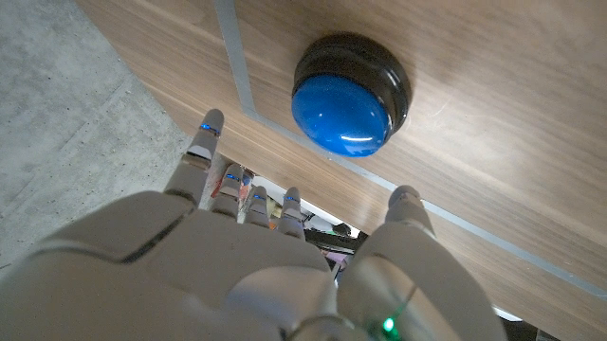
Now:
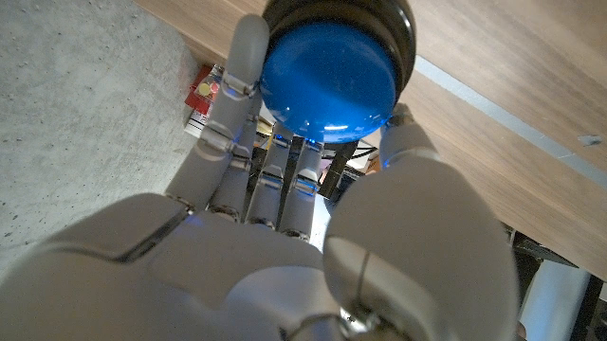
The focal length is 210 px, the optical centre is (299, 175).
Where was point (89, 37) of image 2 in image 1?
[144, 162]
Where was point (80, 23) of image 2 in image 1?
[140, 153]
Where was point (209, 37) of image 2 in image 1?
[240, 158]
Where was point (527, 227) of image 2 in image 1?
out of view
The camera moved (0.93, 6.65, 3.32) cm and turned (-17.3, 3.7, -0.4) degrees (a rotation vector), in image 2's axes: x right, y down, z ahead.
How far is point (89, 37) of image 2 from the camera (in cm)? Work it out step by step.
Match in image 1: (144, 162)
Lens distortion: small, but non-square pixels can throw off triangulation
Estimated depth ≈ 37.7 cm
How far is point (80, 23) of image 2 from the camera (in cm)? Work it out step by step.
Match in image 1: (140, 153)
Lens distortion: small, but non-square pixels can throw off triangulation
Estimated depth ≈ 35.4 cm
